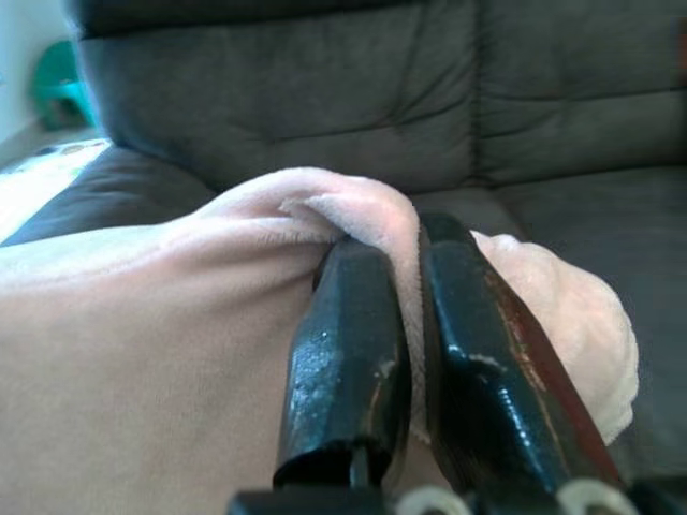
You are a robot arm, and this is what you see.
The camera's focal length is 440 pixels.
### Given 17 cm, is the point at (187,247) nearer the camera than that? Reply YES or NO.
YES

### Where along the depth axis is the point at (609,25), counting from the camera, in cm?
75

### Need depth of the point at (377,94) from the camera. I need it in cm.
77

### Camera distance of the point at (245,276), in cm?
9

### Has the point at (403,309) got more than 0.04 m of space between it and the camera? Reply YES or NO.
YES

